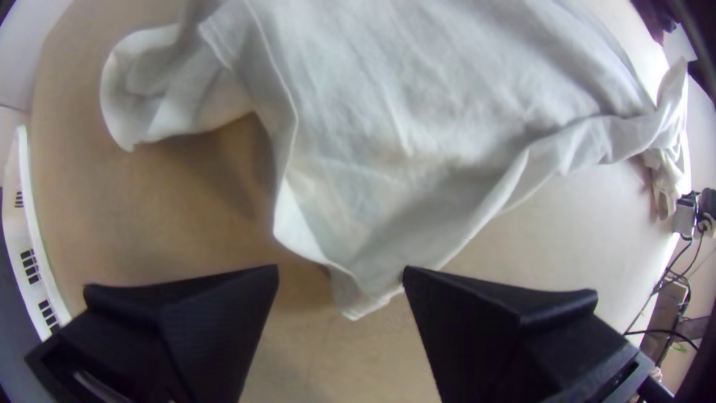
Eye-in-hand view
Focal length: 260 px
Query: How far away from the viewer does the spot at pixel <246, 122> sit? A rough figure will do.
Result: Approximately 0.13 m
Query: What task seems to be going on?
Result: Probably folding or flattening a garment
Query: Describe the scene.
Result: A crumpled pale cloth garment, which looks like a shirt, lies on a light tan surface. Two black gripper fingers reach in from the bottom of the view. Cables and some equipment are visible at the right edge, and a white strip with black markings is at the left.
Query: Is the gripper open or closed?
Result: Open
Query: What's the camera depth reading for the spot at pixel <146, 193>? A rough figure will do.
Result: Approximately 0.13 m
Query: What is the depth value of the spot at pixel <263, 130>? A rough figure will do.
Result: Approximately 0.13 m
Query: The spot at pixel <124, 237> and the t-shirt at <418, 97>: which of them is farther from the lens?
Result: The spot at pixel <124, 237>
